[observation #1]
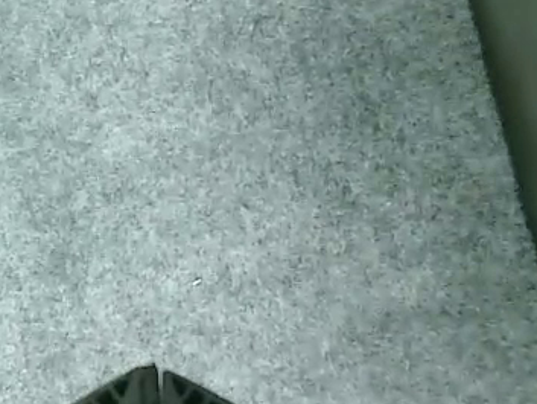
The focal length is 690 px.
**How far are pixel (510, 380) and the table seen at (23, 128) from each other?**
As the crow flies, pixel (510, 380) to the table seen at (23, 128) is 21 cm.

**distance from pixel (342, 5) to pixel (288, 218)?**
Pixel (342, 5) and pixel (288, 218) are 8 cm apart.

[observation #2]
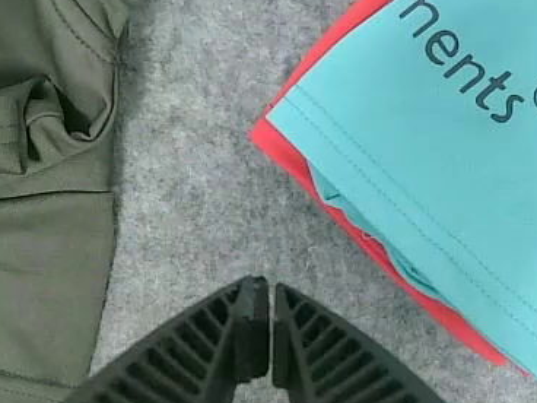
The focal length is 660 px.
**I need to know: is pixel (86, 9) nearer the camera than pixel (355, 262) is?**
yes

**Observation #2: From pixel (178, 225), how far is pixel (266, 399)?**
A straight line from pixel (178, 225) to pixel (266, 399) would be 9 cm long.

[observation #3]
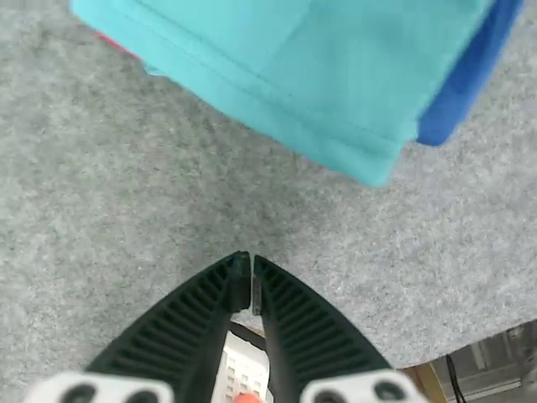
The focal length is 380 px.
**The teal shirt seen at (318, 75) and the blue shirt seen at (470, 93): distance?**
The distance separating the teal shirt seen at (318, 75) and the blue shirt seen at (470, 93) is roughly 6 cm.

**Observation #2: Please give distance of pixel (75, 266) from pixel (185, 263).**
The vector from pixel (75, 266) to pixel (185, 263) has a length of 5 cm.

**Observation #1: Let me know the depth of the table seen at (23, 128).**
In camera coordinates, the table seen at (23, 128) has a depth of 27 cm.

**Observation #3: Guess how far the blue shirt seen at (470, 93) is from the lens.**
The blue shirt seen at (470, 93) sits 15 cm from the camera.

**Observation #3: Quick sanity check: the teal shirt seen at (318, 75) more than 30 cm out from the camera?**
no

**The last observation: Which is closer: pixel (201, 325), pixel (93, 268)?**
Of pixel (201, 325) and pixel (93, 268), the shallower in depth is pixel (201, 325).

